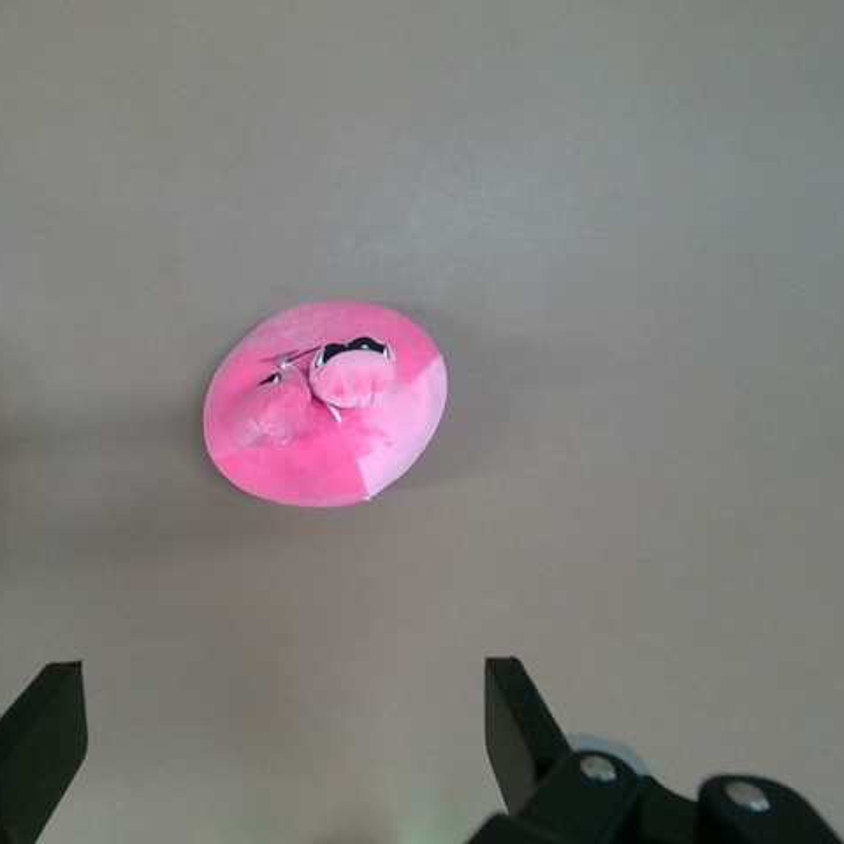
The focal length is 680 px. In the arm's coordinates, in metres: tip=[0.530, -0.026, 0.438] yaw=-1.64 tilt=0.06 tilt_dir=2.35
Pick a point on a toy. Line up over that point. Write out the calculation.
Toy: at (329, 428)
Spot straight below the gripper: (328, 442)
Error right in the picture ≈ 0.000 m
Error up in the picture ≈ 0.010 m
Picture right, in the arm's axes = (cos(yaw), sin(yaw)) = (cos(-1.64), sin(-1.64)) = (-0.069, -0.998)
Picture up, in the arm's axes = (-sin(yaw), cos(yaw)) = (0.998, -0.069)
Move = error right × picture right + error up × picture up = 0.000 × (-0.069, -0.998) + 0.010 × (0.998, -0.069) = (0.010, -0.001) m
Goal = tip + move = (0.530, -0.026) + (0.010, -0.001) = (0.540, -0.027) m
Distance to move = √(0.010² + (-0.001)²) = 0.010 m
Already lined up (within 0.02 m)? 0.010 < 0.02, so yes
